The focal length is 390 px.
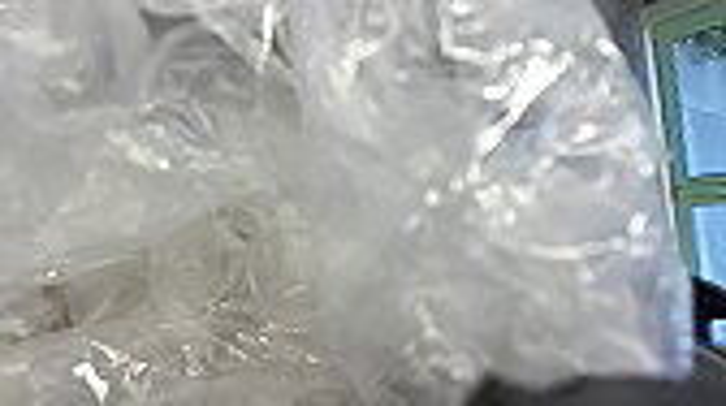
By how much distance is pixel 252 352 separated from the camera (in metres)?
0.175

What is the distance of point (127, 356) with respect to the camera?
0.168m

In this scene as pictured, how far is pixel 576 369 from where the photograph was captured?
8.4cm

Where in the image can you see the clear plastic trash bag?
(455, 205)

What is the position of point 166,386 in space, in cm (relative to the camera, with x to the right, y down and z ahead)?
(-8.3, 7.8, 16.6)

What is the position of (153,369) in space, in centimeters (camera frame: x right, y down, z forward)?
(-8.9, 7.1, 16.7)

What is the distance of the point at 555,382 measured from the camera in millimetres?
69

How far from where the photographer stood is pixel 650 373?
7.7cm

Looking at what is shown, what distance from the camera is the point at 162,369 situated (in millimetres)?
168

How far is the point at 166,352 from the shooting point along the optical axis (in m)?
0.171

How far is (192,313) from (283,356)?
46mm

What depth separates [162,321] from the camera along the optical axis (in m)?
0.175

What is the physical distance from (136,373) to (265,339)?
5.5 cm
